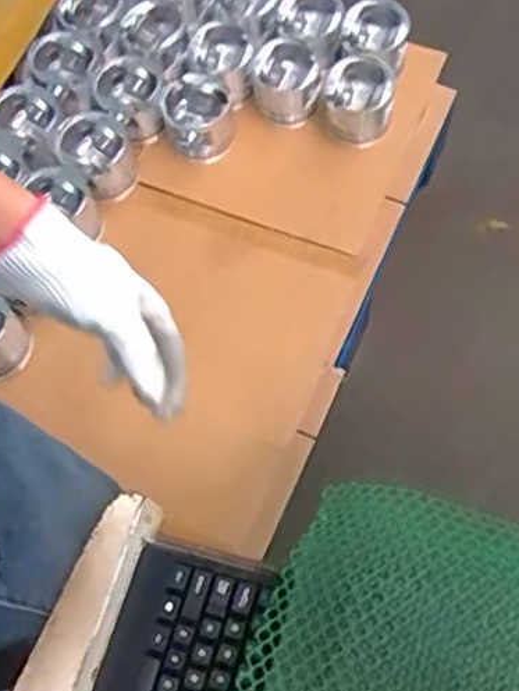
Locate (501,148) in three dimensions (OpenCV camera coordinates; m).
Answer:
(0.528, -0.429, 1.699)

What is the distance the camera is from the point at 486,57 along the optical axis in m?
1.806

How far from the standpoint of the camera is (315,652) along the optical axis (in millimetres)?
529

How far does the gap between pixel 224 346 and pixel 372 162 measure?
1.457ft

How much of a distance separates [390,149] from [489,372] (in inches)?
21.80

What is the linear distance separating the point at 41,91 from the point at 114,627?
948 mm

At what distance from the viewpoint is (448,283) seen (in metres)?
1.751

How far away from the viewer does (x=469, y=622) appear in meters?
0.527

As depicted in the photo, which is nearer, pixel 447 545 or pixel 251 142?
pixel 447 545

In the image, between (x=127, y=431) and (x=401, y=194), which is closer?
(x=127, y=431)

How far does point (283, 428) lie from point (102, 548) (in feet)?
1.901

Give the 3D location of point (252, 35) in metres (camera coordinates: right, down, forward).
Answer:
(-0.011, -0.524, 1.341)

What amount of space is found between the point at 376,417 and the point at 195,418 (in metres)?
0.701

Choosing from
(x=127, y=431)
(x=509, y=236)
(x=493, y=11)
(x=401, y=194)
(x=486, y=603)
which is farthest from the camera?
(x=493, y=11)

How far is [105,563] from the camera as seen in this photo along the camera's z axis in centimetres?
65.9

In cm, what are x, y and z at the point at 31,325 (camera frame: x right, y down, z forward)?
(-35.2, -3.1, 123.2)

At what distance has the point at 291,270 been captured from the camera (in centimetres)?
123.4

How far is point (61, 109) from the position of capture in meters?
1.294

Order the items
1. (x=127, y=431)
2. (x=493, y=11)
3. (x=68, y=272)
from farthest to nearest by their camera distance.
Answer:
(x=493, y=11), (x=127, y=431), (x=68, y=272)

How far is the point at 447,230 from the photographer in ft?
5.745

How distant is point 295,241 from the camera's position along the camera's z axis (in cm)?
123.6

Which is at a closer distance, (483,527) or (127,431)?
(483,527)

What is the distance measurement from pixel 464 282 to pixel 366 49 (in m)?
0.623
